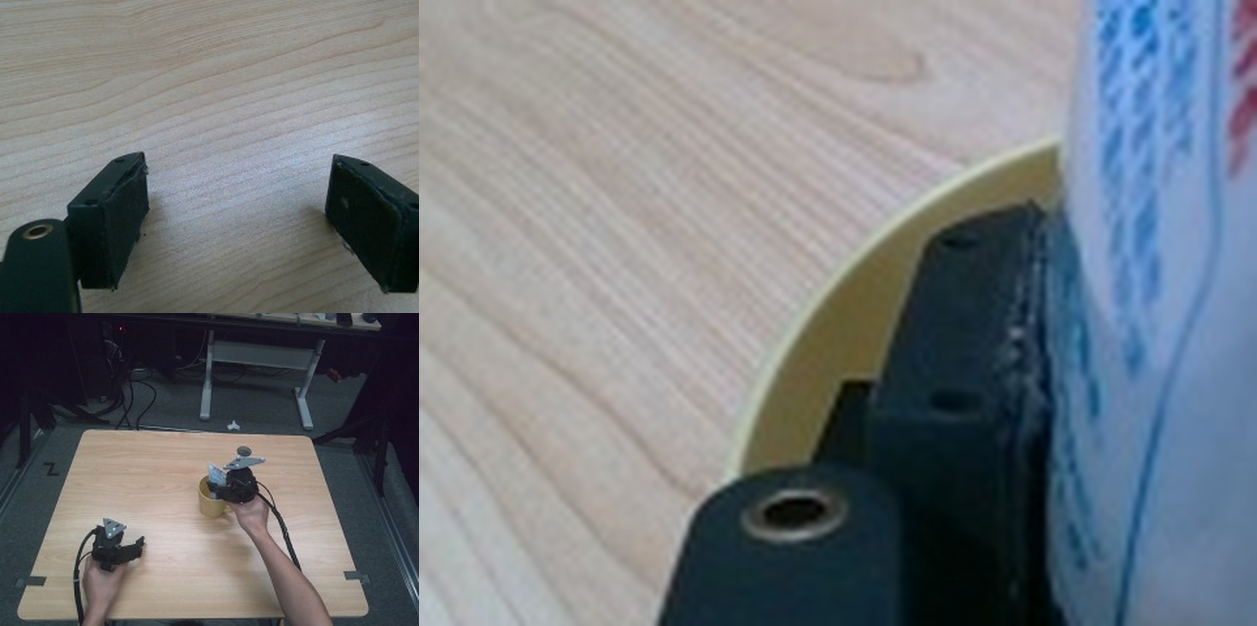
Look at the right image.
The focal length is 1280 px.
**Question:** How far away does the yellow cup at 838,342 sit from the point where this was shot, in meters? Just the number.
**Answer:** 0.105

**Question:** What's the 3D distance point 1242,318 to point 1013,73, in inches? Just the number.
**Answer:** 8.7

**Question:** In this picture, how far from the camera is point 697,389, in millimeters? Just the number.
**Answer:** 244

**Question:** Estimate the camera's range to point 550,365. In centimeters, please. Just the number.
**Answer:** 25.5

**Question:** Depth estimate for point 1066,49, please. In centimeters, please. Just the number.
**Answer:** 27.4

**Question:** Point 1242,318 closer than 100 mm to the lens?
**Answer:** Yes

